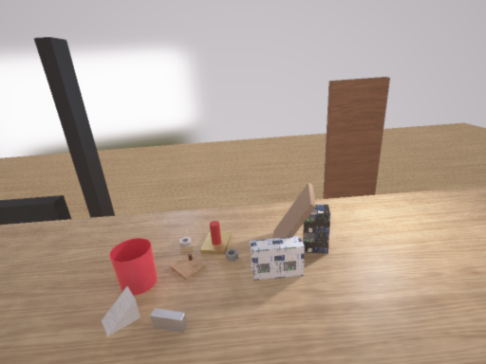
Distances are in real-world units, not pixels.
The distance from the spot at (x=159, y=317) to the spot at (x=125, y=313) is 79mm.
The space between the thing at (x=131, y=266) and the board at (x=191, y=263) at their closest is 39mm.
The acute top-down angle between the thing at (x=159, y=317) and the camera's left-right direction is 13°.
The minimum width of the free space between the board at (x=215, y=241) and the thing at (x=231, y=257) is 10mm.
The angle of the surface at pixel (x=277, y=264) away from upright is 0°.
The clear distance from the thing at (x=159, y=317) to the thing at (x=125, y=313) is 42mm.
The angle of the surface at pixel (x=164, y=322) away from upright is 1°.
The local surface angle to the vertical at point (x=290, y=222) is 31°.
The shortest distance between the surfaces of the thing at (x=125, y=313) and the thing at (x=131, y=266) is 25mm.
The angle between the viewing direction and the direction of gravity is 67°.
